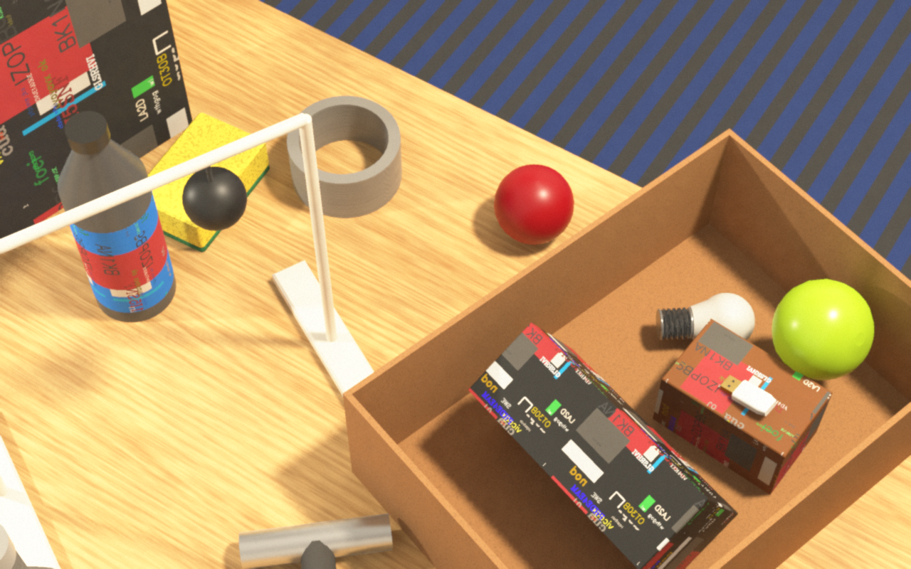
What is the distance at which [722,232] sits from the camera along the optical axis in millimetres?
1284

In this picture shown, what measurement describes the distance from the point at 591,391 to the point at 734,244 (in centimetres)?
27.3

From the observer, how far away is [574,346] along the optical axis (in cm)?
122.4

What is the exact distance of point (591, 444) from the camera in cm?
106.0

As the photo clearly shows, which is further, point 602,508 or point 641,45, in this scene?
point 641,45

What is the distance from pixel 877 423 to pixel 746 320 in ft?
0.421

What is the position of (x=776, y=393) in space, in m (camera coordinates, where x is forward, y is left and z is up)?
(1.128, -0.238, -0.081)

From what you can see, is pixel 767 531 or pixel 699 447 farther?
pixel 699 447

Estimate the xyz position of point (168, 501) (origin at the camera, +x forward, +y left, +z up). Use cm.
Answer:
(115.0, 21.7, -16.4)

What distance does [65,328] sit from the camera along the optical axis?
1236 millimetres

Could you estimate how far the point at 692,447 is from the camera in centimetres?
117.3

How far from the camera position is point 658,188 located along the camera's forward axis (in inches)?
46.30

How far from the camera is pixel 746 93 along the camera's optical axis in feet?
7.784

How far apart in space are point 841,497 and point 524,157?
416mm

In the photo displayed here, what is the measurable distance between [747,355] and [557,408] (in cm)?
16.7

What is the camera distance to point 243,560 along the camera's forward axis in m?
1.101

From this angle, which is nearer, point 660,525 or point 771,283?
point 660,525
